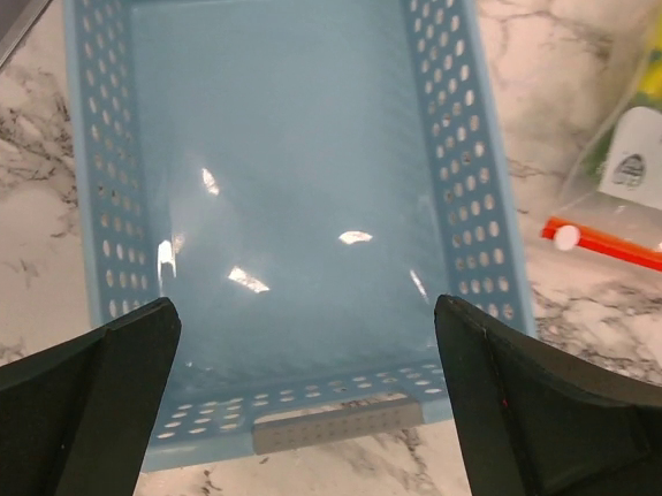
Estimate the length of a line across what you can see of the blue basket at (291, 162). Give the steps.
Physical size ≈ 20.9 cm
Edge pixels: (83, 222), (504, 160)
Apparent size = √((504 − 83)² + (222 − 160)²) = 426 px
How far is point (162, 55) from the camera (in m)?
0.304
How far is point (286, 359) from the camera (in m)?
0.287
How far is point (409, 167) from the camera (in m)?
0.313
